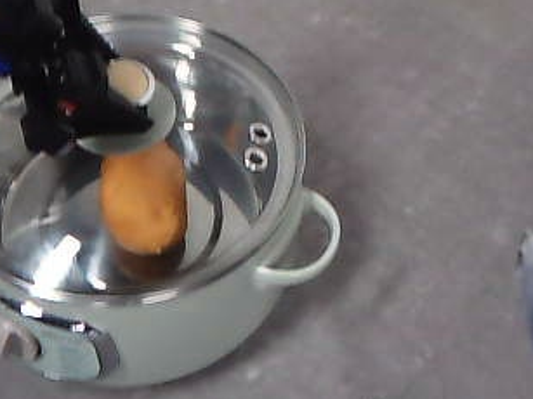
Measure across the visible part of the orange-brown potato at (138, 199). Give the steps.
Actual size ≈ 5.8 cm
Opposite edges: (101, 201), (185, 197)
Size in pixels = √((185 − 101)² + (201 − 197)²) = 84 px
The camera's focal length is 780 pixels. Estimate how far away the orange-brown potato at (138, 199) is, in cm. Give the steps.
Depth = focal length × actual size / size in pixels = 780 × 5.8 / 84 = 53.9 cm
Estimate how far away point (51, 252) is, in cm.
58.7
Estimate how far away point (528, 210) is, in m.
0.66
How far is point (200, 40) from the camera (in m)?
0.58
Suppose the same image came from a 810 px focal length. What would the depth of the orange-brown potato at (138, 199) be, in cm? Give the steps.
Depth = focal length × actual size / size in pixels = 810 × 5.8 / 84 = 55.9 cm
